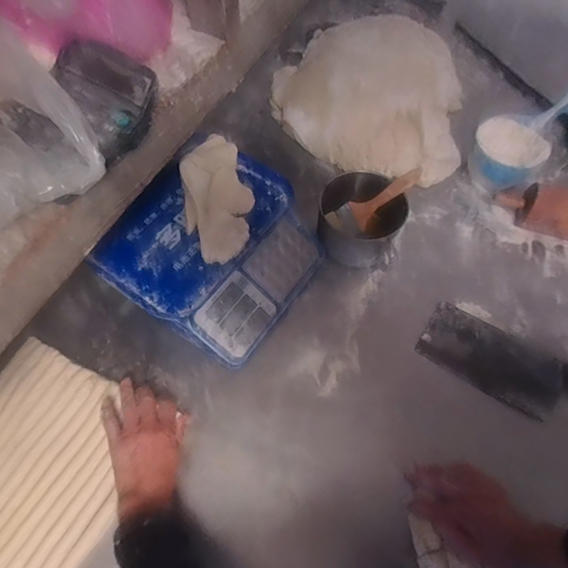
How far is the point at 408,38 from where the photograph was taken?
35.95 inches

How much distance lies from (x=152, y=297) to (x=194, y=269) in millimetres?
72

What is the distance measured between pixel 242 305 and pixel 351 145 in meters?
0.41

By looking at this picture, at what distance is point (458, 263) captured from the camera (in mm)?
734

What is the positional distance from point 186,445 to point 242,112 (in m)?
0.71

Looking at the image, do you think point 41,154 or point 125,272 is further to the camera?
point 125,272

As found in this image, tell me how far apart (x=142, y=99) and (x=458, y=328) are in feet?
1.85

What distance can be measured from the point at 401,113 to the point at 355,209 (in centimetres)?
23.7

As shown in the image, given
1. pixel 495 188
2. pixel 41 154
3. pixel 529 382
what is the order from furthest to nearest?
pixel 495 188
pixel 529 382
pixel 41 154

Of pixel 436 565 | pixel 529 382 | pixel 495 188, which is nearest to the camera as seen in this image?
pixel 436 565

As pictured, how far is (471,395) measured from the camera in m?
0.62

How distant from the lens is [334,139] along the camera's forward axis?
2.684 feet

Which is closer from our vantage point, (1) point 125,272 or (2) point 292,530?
(2) point 292,530

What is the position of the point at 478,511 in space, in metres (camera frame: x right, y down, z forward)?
(0.250, 0.293, 0.508)

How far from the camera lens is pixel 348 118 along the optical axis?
0.80 metres

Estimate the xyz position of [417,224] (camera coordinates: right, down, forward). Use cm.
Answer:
(25.1, -11.0, 76.9)

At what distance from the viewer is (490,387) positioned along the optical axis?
24.59 inches

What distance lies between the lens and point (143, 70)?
0.37 meters

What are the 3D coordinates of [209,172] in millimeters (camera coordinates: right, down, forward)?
(-118, -176, 644)

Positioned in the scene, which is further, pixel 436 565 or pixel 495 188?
pixel 495 188

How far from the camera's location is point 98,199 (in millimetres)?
385

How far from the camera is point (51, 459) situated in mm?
546

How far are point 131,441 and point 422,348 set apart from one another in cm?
45.5
